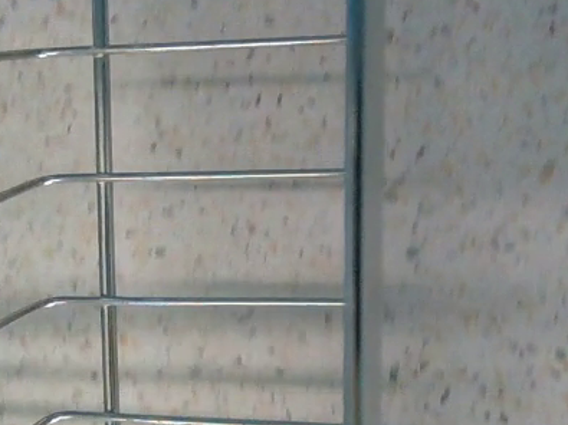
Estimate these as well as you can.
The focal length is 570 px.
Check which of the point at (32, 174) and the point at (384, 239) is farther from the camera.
the point at (32, 174)
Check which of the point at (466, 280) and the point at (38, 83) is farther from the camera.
the point at (38, 83)
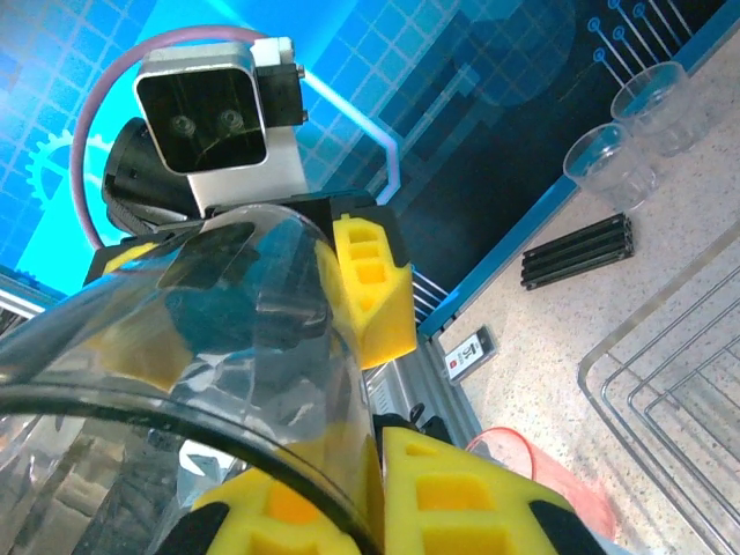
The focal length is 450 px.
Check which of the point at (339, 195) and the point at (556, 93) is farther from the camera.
the point at (556, 93)
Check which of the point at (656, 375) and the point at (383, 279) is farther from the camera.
the point at (656, 375)
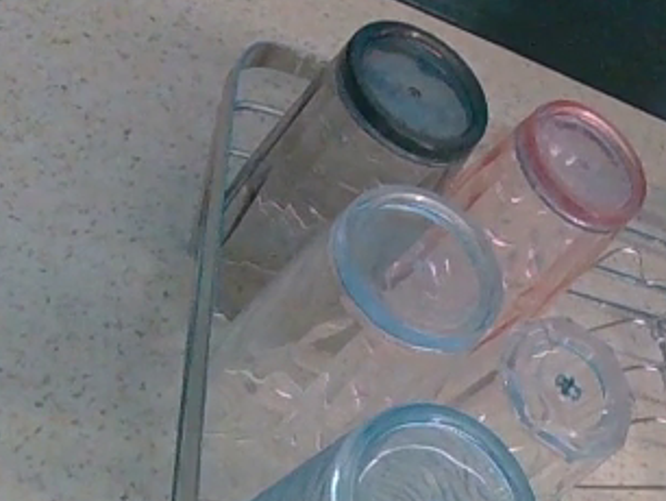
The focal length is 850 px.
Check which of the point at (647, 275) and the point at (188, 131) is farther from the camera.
the point at (647, 275)
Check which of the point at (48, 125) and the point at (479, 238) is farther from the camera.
the point at (48, 125)
